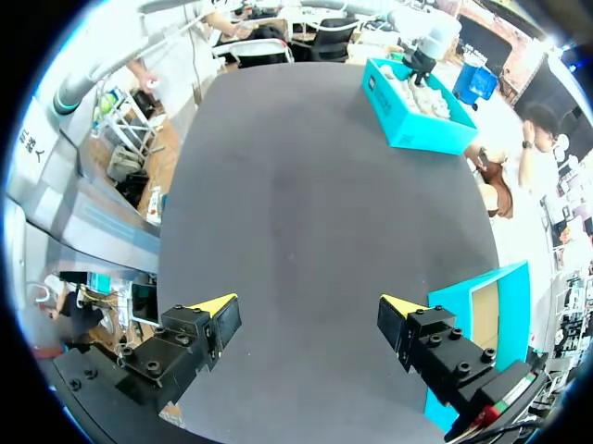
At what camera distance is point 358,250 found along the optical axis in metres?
0.403

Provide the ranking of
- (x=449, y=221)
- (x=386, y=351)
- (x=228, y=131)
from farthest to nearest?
(x=228, y=131)
(x=449, y=221)
(x=386, y=351)

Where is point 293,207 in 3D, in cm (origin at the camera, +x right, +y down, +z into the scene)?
(-3.6, -4.4, 43.1)

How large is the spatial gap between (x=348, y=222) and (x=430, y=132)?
36.0 centimetres

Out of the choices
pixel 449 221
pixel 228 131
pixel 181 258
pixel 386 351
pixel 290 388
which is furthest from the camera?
pixel 228 131

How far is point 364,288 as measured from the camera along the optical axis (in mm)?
378

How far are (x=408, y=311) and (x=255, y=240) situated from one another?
0.364m

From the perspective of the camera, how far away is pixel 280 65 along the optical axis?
26.17 inches

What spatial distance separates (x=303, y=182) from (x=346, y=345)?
0.375 metres

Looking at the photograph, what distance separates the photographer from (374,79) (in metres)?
0.484

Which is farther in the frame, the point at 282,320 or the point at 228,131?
the point at 228,131

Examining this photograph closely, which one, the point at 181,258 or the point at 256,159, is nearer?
the point at 181,258

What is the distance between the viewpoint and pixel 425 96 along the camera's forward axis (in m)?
0.475

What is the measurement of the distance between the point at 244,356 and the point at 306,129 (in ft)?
1.946

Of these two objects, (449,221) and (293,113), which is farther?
(293,113)

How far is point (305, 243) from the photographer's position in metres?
0.406

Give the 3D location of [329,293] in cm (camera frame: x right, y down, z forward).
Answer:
(4.0, 13.2, 37.4)

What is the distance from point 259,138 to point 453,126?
0.559m

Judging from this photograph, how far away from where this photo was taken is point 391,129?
47.1 centimetres

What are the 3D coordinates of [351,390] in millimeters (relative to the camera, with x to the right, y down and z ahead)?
(90, 350, 301)

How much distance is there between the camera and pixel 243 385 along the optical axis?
0.983ft

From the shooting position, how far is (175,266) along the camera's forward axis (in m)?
0.380

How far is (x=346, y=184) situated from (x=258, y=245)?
24.7 cm
